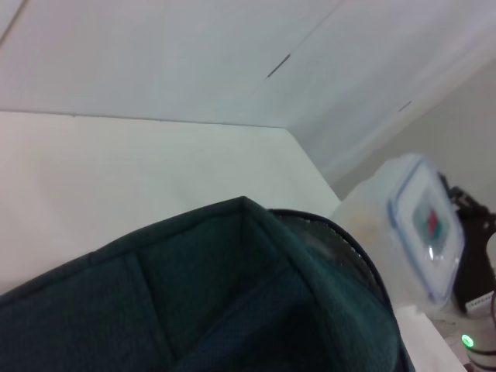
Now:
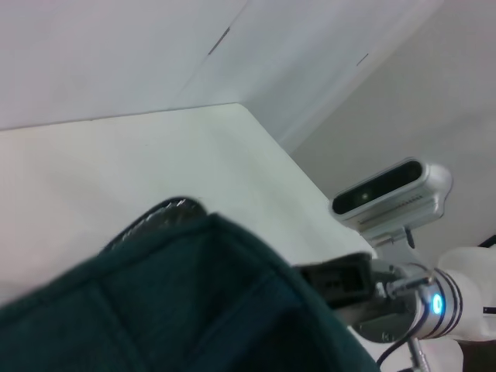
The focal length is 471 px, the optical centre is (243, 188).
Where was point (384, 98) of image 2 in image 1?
[423, 147]
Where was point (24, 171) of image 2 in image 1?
[101, 154]
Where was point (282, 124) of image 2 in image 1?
[321, 158]
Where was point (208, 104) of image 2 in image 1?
[258, 124]
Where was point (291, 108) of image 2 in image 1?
[332, 144]
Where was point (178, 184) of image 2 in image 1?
[227, 189]
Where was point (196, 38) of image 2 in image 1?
[261, 59]
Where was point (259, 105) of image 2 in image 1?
[303, 134]
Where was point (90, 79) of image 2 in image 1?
[166, 82]
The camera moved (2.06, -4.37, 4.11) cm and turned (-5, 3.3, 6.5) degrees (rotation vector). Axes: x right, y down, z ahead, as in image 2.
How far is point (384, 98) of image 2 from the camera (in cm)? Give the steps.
Match in image 1: (423, 147)
Lens distortion: small
Without the rotation = (423, 147) rotated by (5, -3.3, -6.5) degrees = (387, 88)
Parallax in y = 88 - 98 = -10 px
Pixels from centre = 88 - 188 = -100 px
Depth = (focal length · move down - pixels from centre · move ahead) / parallax = (471 · (-4.37) - (-100) · 4.11) / (-10) = (-2058.27 - (-411)) / (-10) = -1647.27 / (-10) = 164.7 cm
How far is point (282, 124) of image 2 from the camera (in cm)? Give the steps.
Match in image 1: (321, 158)
Lens distortion: small
Without the rotation = (321, 158) rotated by (5, -3.3, -6.5) degrees = (288, 110)
Parallax in y = 110 - 124 = -14 px
Pixels from centre = 110 - 188 = -78 px
Depth = (focal length · move down - pixels from centre · move ahead) / parallax = (471 · (-4.37) - (-78) · 4.11) / (-14) = (-2058.27 - (-320.58)) / (-14) = -1737.69 / (-14) = 124.1 cm
